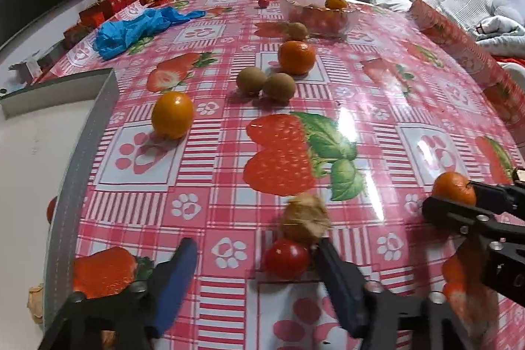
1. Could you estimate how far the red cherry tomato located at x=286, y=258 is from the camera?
10.5 cm
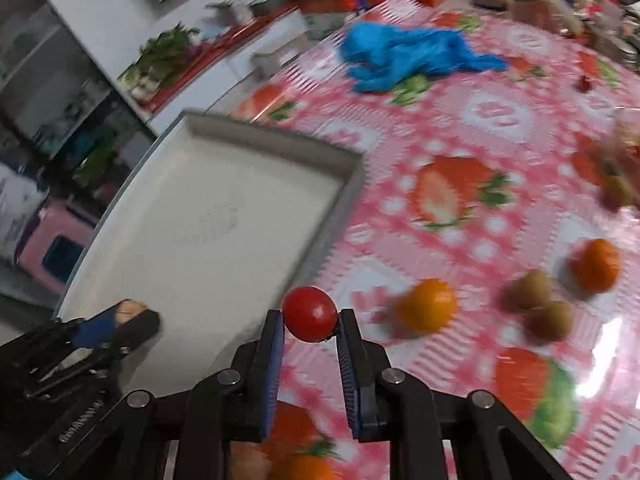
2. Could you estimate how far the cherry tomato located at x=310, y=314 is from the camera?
11.3 cm
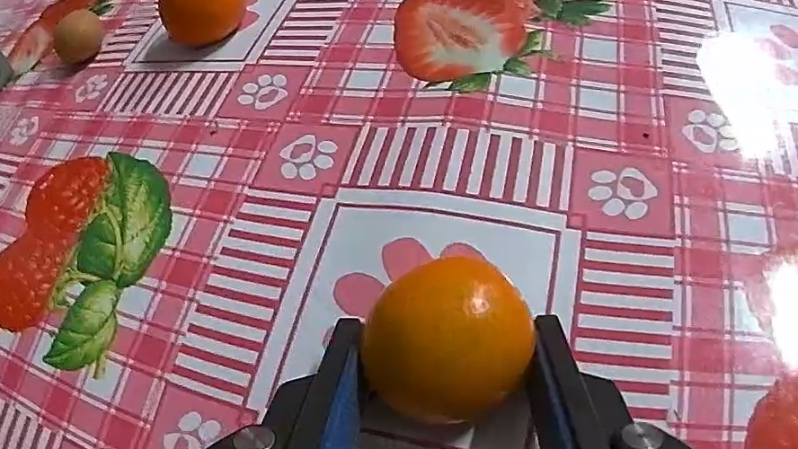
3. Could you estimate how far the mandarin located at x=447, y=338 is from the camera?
9.7 cm
